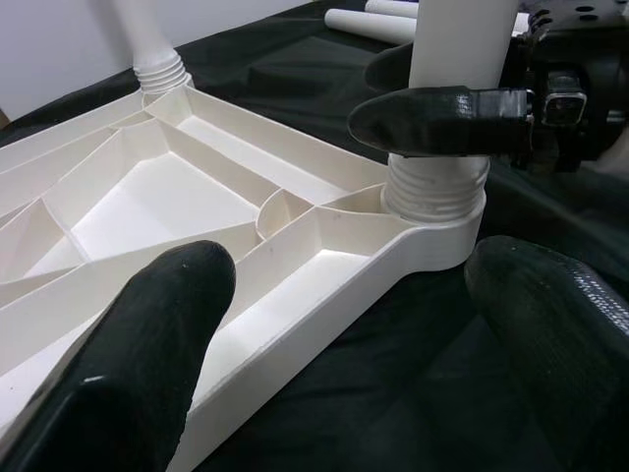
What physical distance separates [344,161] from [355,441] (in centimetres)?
15.4

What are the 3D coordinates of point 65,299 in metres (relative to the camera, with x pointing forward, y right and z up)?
(0.184, -0.117, -0.029)

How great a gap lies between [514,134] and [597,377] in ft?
0.321

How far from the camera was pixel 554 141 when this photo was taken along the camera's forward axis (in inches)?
5.47

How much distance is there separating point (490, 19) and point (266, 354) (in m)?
0.134

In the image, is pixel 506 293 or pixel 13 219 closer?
pixel 506 293

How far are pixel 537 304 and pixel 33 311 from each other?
199mm

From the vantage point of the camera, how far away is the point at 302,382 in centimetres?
17.0

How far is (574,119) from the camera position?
5.35 inches

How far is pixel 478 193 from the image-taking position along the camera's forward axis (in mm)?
179

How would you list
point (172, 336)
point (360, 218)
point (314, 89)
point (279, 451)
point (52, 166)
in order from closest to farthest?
point (172, 336) → point (279, 451) → point (360, 218) → point (52, 166) → point (314, 89)

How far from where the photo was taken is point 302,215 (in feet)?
0.645

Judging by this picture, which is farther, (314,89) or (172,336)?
(314,89)

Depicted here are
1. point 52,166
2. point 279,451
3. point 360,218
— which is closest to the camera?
point 279,451

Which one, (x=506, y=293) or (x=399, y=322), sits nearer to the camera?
(x=506, y=293)

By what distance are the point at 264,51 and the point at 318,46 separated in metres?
0.073

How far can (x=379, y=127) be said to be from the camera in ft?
0.476

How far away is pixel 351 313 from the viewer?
17.8cm

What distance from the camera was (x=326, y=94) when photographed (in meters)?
0.374

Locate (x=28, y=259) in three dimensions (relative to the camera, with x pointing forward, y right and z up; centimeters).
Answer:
(24.9, -18.2, -1.4)

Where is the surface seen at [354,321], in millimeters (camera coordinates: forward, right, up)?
(184, 16, -39)

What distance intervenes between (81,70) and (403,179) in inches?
19.38

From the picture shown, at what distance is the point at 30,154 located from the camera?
306 millimetres
